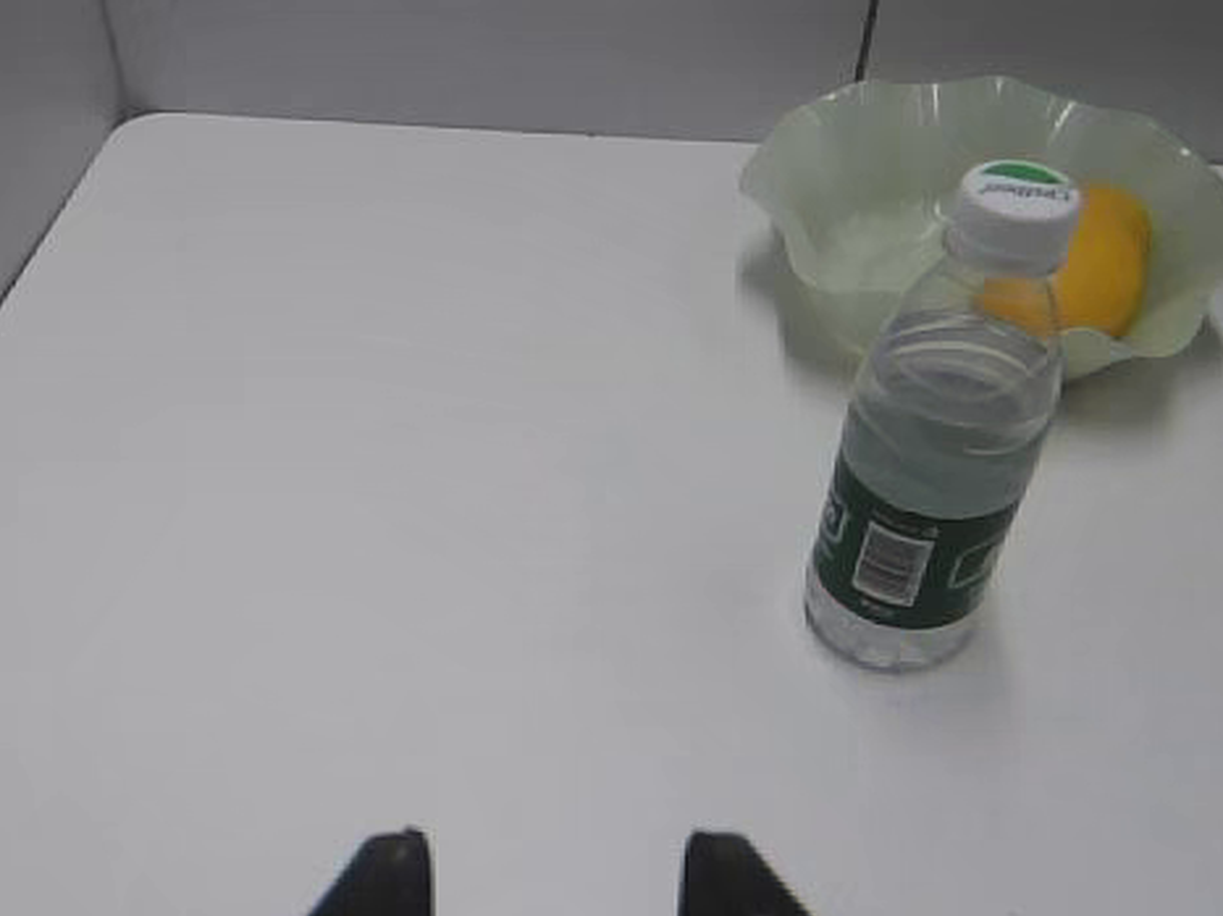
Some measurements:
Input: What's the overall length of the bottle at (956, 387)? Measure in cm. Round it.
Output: Physically, the bottle at (956, 387) is about 17 cm in length.
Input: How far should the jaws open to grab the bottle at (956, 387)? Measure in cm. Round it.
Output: The bottle at (956, 387) is approximately 6 cm in width.
